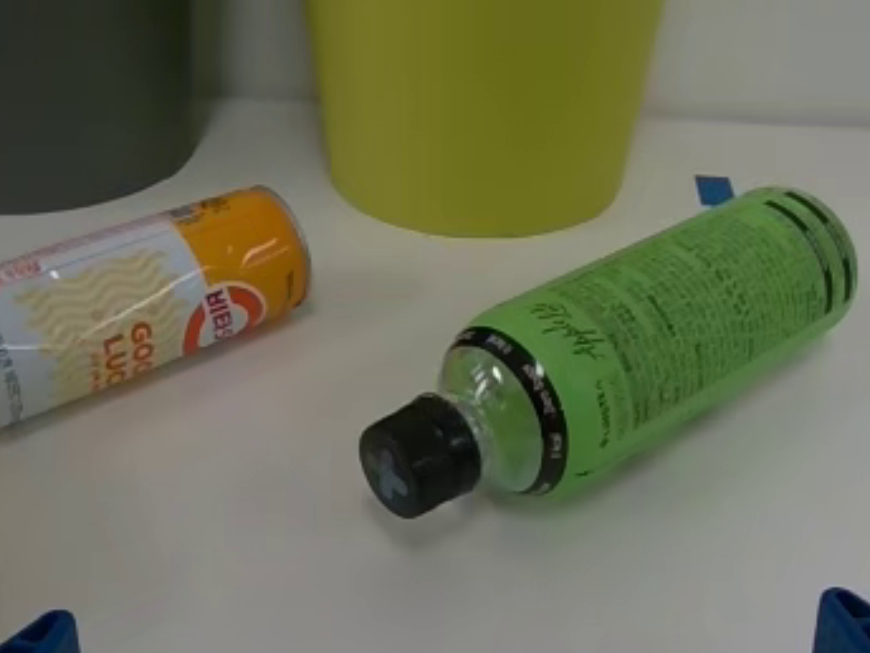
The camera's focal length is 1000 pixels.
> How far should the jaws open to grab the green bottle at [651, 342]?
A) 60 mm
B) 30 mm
A
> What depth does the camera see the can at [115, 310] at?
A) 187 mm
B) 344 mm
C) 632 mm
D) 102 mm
B
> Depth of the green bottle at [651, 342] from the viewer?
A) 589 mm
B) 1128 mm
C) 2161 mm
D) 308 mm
D
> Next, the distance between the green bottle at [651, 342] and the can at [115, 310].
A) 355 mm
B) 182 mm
B
